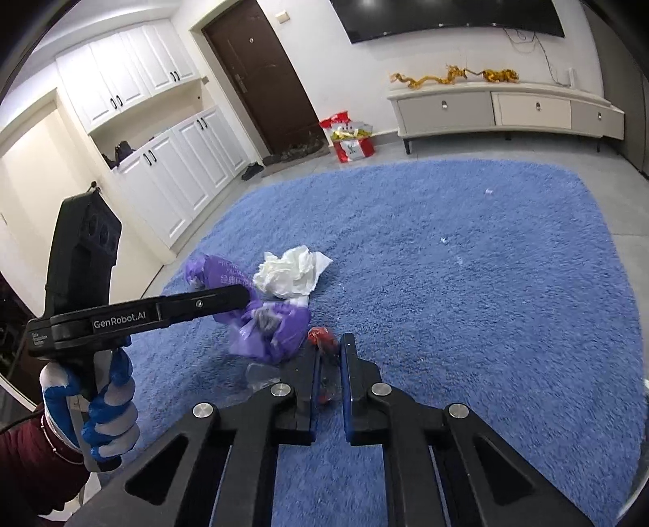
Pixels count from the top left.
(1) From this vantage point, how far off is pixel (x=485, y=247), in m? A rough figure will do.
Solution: 0.18 m
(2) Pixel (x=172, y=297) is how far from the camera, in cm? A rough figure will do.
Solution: 13 cm
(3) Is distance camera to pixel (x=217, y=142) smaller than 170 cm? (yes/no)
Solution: No
